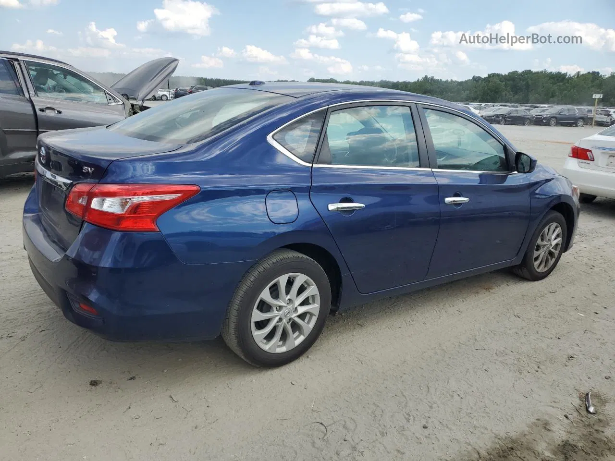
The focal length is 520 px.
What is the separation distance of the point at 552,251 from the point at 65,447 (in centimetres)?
413

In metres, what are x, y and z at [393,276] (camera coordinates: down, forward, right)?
(0.31, 3.46, 0.57)

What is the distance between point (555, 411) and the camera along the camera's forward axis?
2.84 meters

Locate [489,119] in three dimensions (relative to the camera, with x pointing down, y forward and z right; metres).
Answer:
(-8.06, 37.75, 13.18)

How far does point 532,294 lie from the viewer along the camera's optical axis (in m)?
4.42

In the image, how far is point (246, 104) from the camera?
127 inches

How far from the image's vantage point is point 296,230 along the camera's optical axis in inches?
110

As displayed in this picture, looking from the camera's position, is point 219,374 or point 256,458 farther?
point 219,374

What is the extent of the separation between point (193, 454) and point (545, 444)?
1.71 metres

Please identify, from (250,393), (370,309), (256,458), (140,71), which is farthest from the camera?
(140,71)

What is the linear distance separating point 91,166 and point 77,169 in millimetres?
134

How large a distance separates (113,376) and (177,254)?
0.94 m

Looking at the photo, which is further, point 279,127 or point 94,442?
point 279,127

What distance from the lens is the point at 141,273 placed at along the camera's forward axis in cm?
243

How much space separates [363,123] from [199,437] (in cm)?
205

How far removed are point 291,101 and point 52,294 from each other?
5.63 ft

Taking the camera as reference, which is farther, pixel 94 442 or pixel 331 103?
pixel 331 103

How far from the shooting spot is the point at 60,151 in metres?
2.78

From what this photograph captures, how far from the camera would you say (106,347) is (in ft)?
10.4

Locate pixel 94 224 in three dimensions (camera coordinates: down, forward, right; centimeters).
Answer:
(-3, 245, -100)

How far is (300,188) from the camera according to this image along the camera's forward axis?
113 inches

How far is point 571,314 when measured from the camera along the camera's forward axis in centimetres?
408

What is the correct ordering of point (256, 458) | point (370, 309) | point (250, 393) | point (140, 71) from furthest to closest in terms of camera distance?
point (140, 71) > point (370, 309) > point (250, 393) > point (256, 458)
